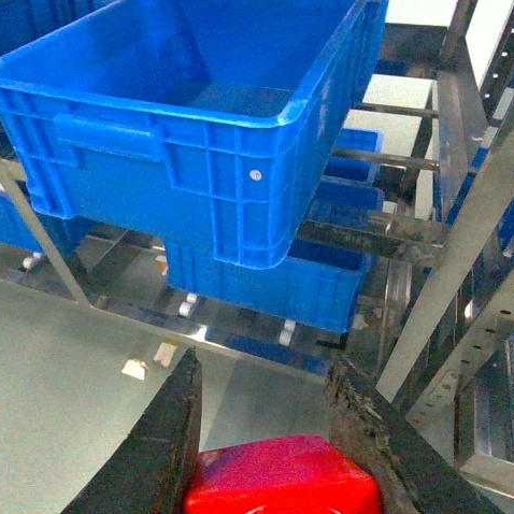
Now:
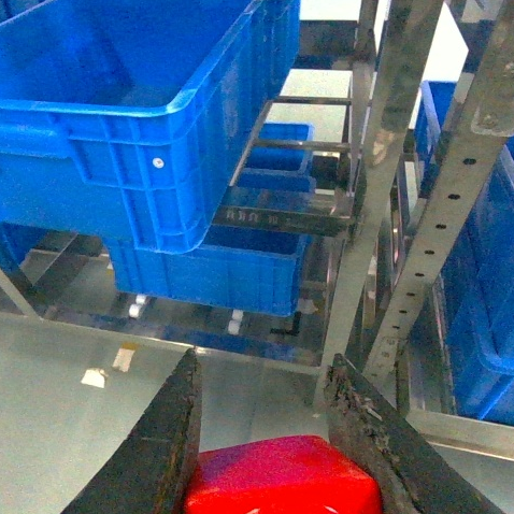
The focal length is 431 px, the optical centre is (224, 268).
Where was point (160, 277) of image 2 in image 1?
[214, 278]
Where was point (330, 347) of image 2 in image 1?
[389, 373]
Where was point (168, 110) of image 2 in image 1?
[279, 122]
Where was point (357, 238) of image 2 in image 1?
[445, 267]
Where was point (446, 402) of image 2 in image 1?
[513, 449]
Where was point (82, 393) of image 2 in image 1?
[121, 382]
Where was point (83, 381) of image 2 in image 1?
[123, 370]
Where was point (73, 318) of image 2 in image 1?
[123, 310]
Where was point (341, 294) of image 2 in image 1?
[413, 322]
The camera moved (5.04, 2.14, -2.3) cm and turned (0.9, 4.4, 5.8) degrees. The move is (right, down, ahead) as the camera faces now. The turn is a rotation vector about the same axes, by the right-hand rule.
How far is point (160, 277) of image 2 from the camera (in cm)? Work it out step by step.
Match in image 1: (214, 278)
Lens distortion: small
With the camera's turn undone = (214, 278) rotated by (-0.9, -4.4, -5.8) degrees = (182, 287)
Shift in x = 182 − 160 = 22 px
Pixels from centre = 182 − 224 = -42 px
Depth = (focal length × move right − pixels from centre × move ahead) / shift = (431 × 5.04 − (-42) × (-2.3)) / 22 = (2172.24 − 96.6) / 22 = 2075.64 / 22 = 94.3 cm
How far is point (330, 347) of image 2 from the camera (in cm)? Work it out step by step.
Match in image 1: (389, 373)
Lens distortion: small
With the camera's turn undone = (389, 373) rotated by (-0.9, -4.4, -5.8) degrees = (362, 362)
Shift in x = 362 − 330 = 32 px
Pixels from centre = 362 − 224 = 138 px
Depth = (focal length × move right − pixels from centre × move ahead) / shift = (431 × 5.04 − 138 × (-2.3)) / 32 = (2172.24 − (-317.4)) / 32 = 2489.64 / 32 = 77.8 cm
